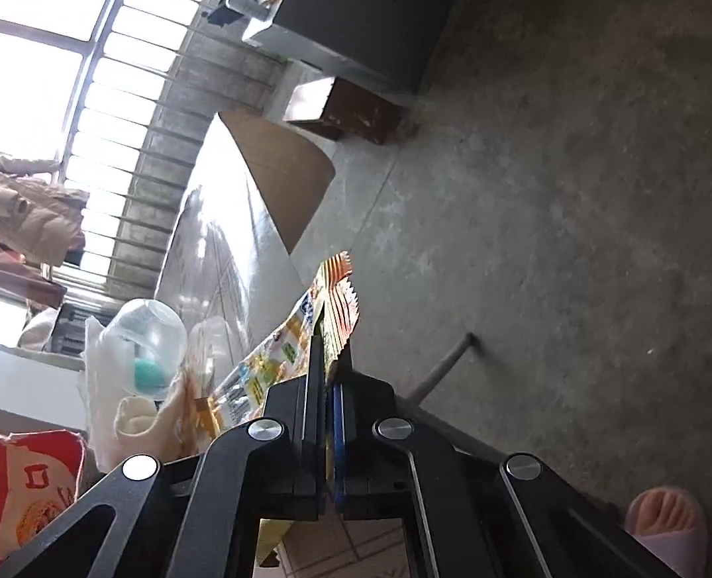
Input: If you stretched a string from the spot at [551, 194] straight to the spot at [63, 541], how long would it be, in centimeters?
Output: around 66.3 cm
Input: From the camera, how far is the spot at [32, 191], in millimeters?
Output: around 1449 mm
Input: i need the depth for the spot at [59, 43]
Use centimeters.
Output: around 144.8 cm
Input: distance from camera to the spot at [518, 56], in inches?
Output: around 25.7 in
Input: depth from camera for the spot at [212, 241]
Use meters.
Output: around 0.313 m
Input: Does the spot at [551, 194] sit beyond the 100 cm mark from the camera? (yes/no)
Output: no
